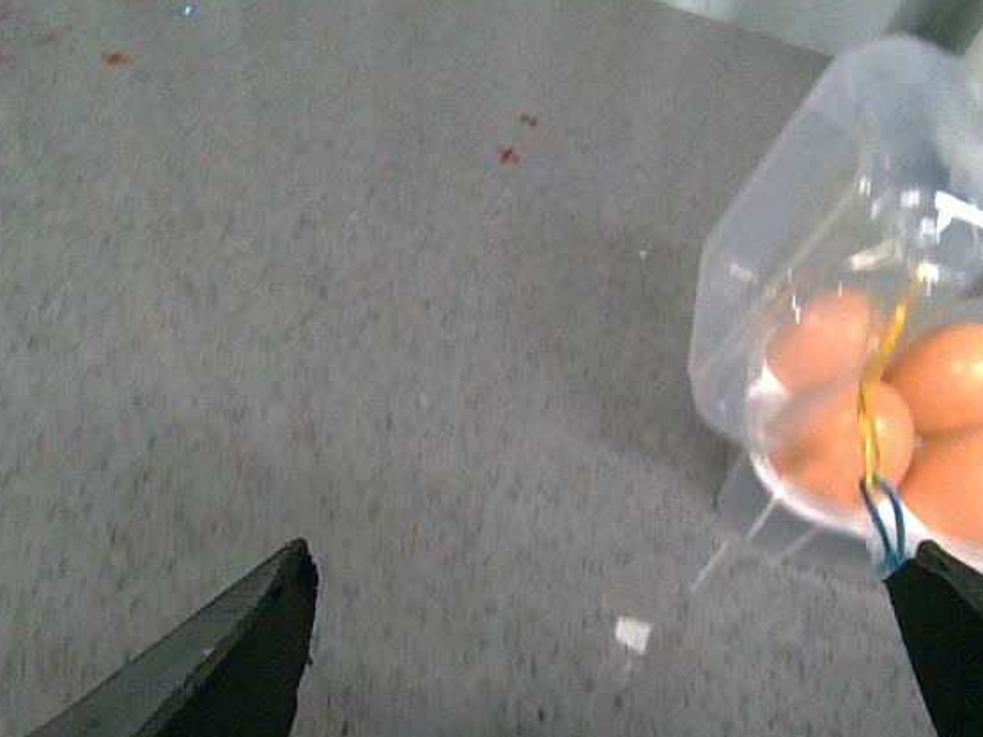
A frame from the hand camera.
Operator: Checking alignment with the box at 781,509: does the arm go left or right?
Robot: right
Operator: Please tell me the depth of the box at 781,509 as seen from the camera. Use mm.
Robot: 217 millimetres
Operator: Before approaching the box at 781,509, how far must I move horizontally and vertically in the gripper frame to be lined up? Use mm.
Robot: right by 66 millimetres and down by 63 millimetres
